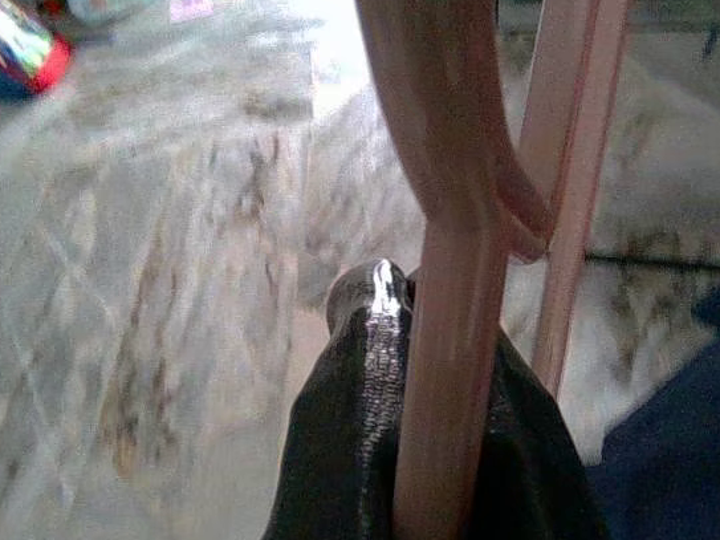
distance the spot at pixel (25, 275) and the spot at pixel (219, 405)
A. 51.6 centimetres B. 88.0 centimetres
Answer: A. 51.6 centimetres
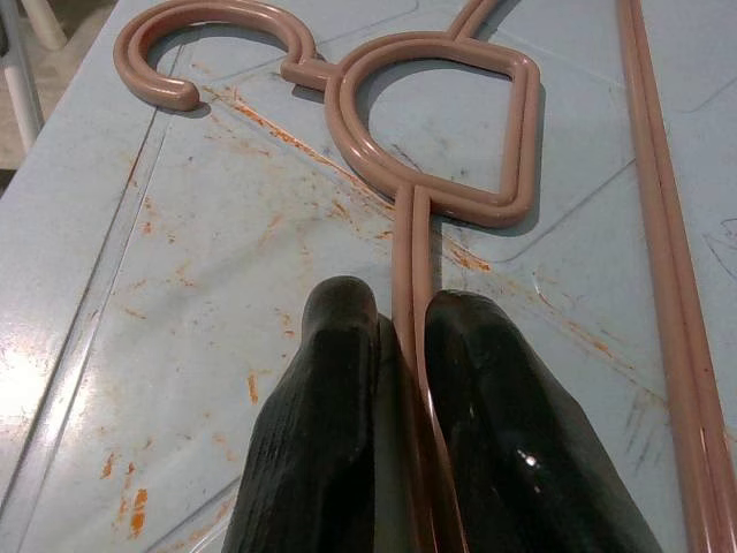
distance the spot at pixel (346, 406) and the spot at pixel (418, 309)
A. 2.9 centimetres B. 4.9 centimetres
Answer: B. 4.9 centimetres
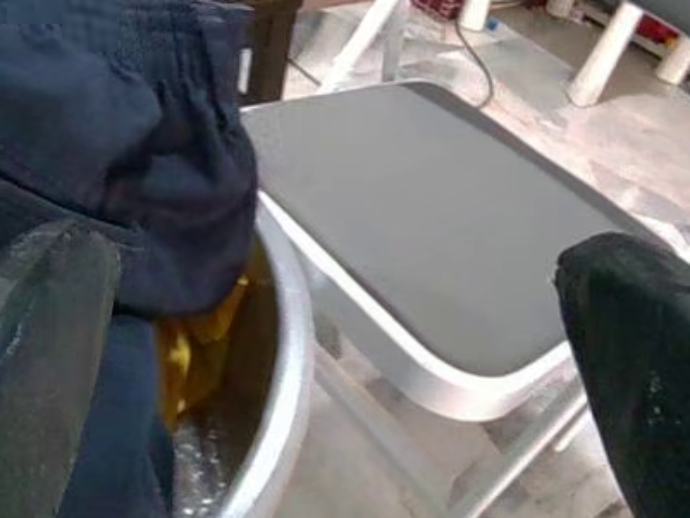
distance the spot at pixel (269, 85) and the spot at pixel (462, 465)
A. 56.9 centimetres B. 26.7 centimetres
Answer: A. 56.9 centimetres
